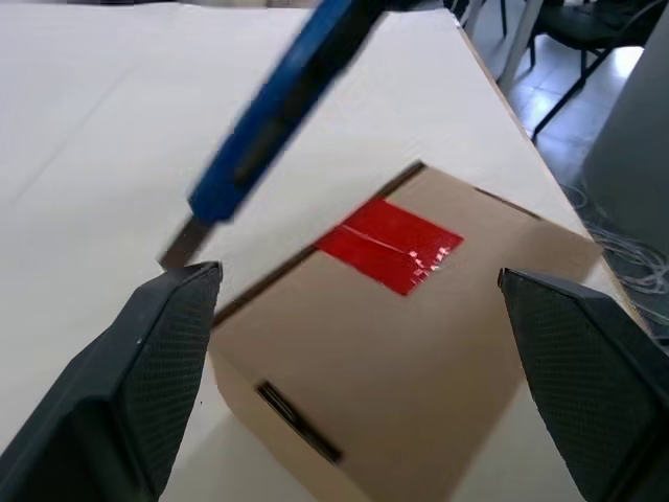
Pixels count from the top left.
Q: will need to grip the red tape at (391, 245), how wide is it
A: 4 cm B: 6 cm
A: A
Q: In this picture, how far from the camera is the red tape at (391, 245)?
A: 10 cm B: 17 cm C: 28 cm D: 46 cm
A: B
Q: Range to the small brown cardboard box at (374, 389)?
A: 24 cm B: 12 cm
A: B
